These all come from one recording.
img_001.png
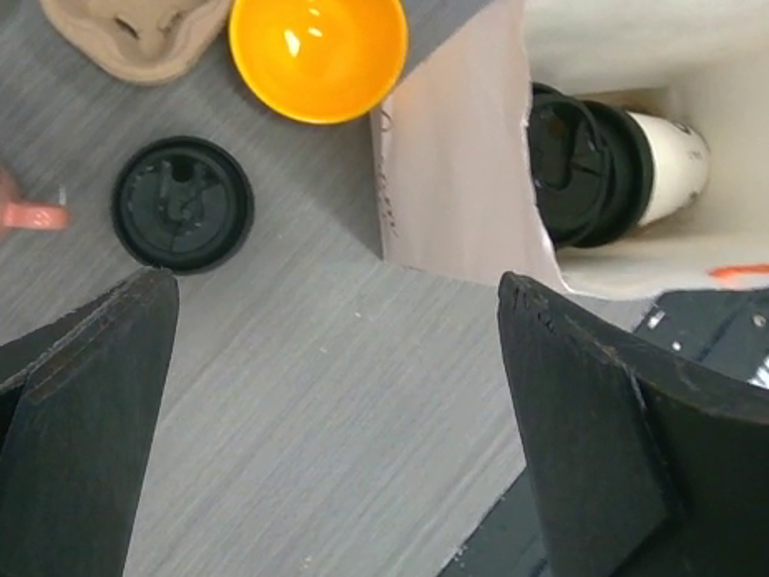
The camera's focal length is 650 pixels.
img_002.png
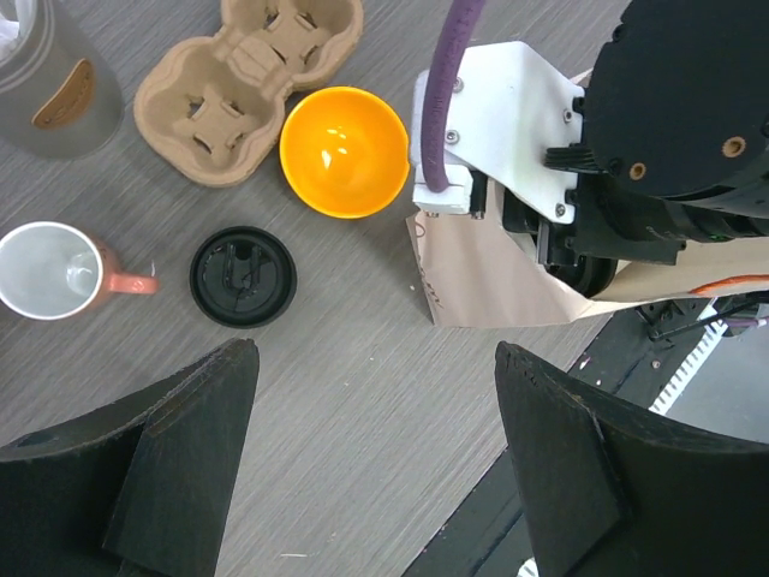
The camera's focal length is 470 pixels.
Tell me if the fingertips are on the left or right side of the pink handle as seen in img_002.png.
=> right
